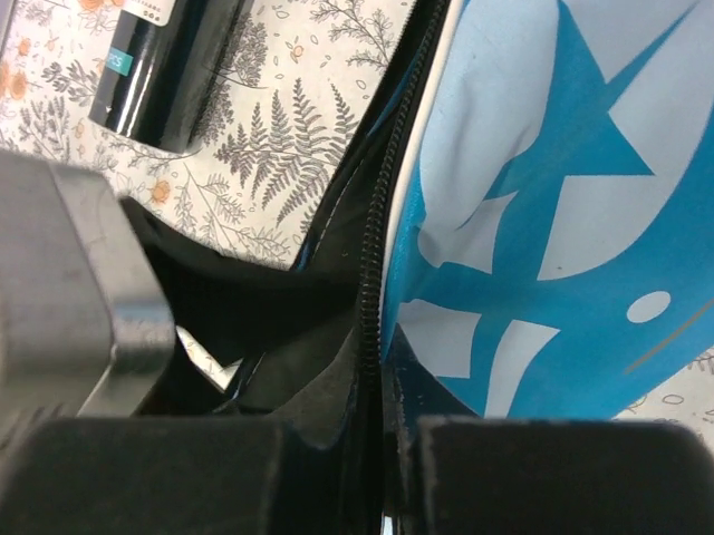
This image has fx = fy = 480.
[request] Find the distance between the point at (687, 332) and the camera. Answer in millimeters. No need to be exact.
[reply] 214mm.
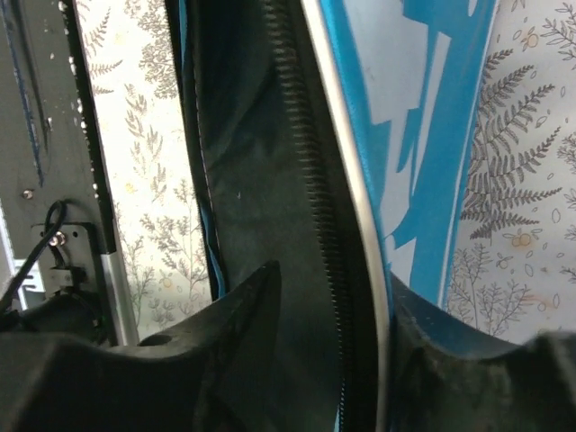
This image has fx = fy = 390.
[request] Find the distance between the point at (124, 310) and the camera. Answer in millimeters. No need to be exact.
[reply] 410mm.
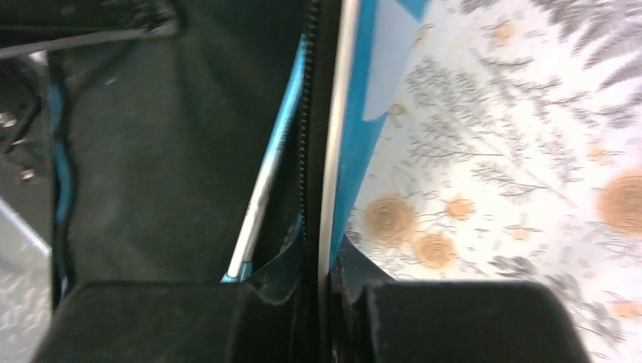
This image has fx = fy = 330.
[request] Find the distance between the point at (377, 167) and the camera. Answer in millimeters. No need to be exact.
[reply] 260mm.
